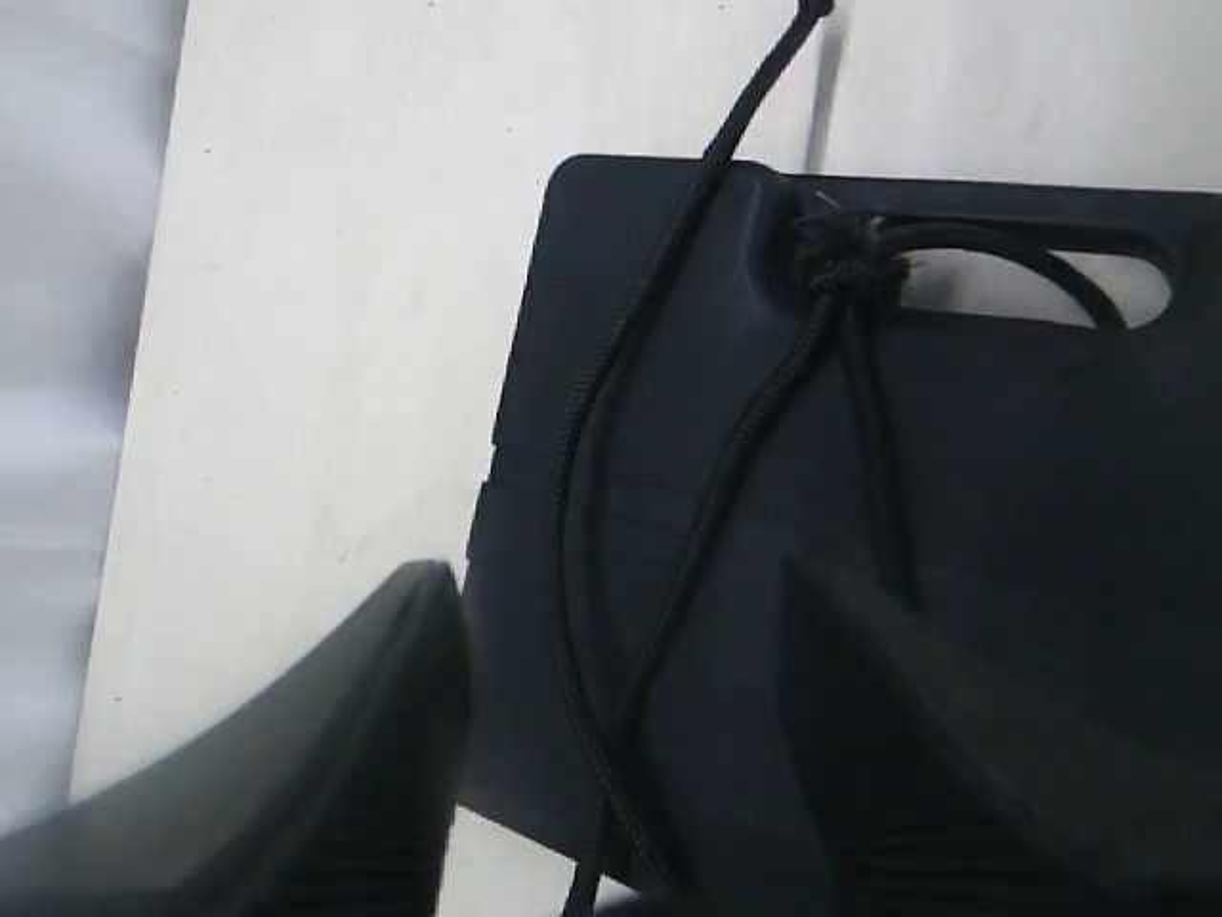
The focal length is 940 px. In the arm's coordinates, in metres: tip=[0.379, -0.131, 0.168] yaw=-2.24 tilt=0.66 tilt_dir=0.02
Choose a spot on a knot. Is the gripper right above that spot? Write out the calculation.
Knot: at (837, 256)
Spot straight below the gripper: (847, 605)
Gap right in the picture ≈ 0.000 m
Gap up in the picture ≈ 0.090 m
Picture right, in the arm's axes = (cos(yaw), sin(yaw)) = (cos(-2.24), sin(-2.24)) = (-0.620, -0.784)
Picture up, in the arm's axes = (-sin(yaw), cos(yaw)) = (0.784, -0.620)
Move = gap right × picture right + gap up × picture up = 0.000 × (-0.620, -0.784) + 0.090 × (0.784, -0.620) = (0.071, -0.056) m
Target = tip + move = (0.379, -0.131) + (0.071, -0.056) = (0.450, -0.187) m
Distance to move = √(0.071² + (-0.056)²) = 0.090 m
Lined up (within 0.02 m)? 0.090 ≥ 0.02, so no
